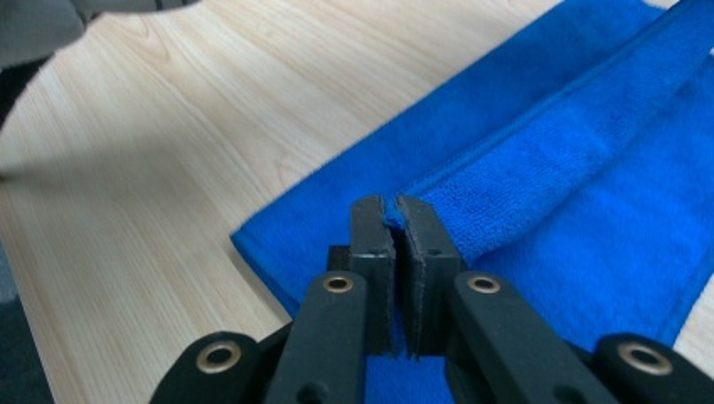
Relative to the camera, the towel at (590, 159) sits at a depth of 15.8 centimeters.
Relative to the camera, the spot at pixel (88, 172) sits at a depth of 20.2 centimeters.
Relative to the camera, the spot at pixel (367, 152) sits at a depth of 19.1 centimeters.
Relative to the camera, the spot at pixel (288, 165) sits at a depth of 19.8 centimeters.
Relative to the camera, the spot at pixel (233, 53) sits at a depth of 26.3 centimeters.
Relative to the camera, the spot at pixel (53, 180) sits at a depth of 20.0 centimeters.
